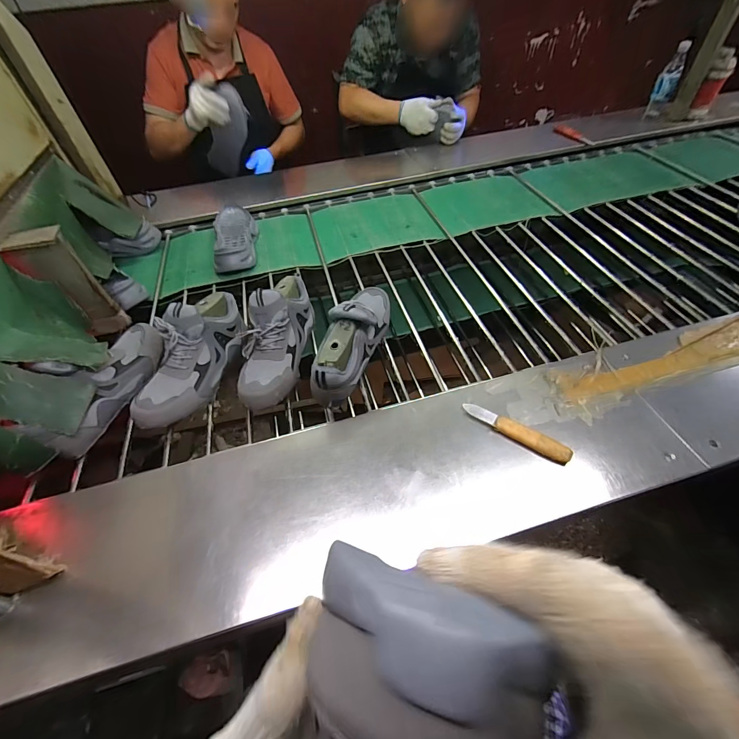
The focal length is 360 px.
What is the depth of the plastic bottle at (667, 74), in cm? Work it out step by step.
Opposite edges: (684, 39), (653, 116)
Actual span parallel to the image plane ~ 29.5 cm
Span in pixels = sqrt((684 - 653)**2 + (116 - 39)**2) = 83 px
Depth = focal length * actual span / span in pixels = 360 * 29.5 / 83 = 128.0 cm
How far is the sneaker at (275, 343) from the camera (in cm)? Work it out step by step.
Opposite edges: (287, 275), (269, 409)
Actual span parallel to the image plane ~ 24.9 cm
Span in pixels = sqrt((287 - 269)**2 + (409 - 275)**2) = 135 px
Depth = focal length * actual span / span in pixels = 360 * 24.9 / 135 = 66.4 cm
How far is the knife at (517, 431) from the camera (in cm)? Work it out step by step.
Opposite edges: (462, 405), (571, 459)
Actual span parallel to the image plane ~ 18.6 cm
Span in pixels = sqrt((571 - 462)**2 + (459 - 405)**2) = 122 px
Depth = focal length * actual span / span in pixels = 360 * 18.6 / 122 = 54.9 cm
